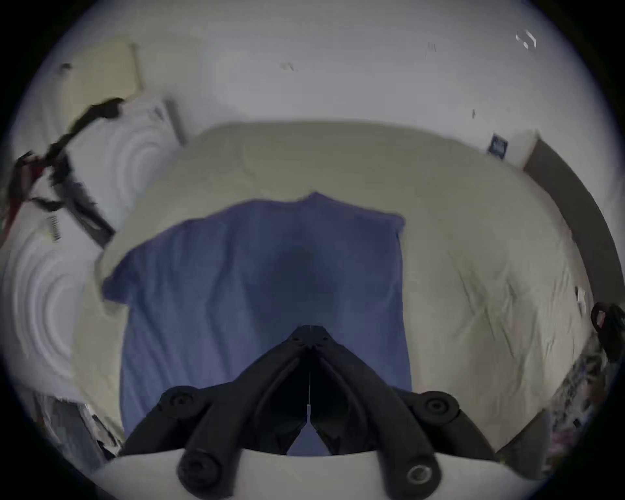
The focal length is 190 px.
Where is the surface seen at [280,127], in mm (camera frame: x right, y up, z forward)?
(-127, 478, 609)

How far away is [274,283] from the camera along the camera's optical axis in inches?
9.61

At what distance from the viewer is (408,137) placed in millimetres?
573

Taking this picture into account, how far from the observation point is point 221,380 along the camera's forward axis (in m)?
0.174

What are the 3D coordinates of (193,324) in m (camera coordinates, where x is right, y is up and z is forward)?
(-0.166, -0.103, 0.210)

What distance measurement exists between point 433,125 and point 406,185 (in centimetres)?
68.6

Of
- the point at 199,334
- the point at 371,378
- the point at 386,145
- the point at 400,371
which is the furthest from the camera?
the point at 386,145

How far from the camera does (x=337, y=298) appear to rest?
0.232 m

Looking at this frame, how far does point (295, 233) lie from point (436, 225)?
0.267 meters

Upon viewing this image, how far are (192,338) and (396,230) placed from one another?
1.172 ft

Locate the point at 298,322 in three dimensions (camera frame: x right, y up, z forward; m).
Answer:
(-0.018, -0.088, 0.216)

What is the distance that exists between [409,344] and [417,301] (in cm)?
6.2

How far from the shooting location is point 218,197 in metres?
0.354

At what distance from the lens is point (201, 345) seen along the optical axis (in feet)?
0.643

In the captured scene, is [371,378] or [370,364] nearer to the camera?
[371,378]

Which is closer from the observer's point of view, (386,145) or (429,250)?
(429,250)

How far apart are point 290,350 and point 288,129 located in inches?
28.54

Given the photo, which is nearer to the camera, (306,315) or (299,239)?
(306,315)

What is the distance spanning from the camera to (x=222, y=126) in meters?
0.696

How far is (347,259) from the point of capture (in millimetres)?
261

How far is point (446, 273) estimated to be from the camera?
24.8 cm

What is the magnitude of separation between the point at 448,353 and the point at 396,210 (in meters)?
0.262

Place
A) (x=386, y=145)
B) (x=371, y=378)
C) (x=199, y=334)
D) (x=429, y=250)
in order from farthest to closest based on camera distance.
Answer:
(x=386, y=145)
(x=429, y=250)
(x=199, y=334)
(x=371, y=378)
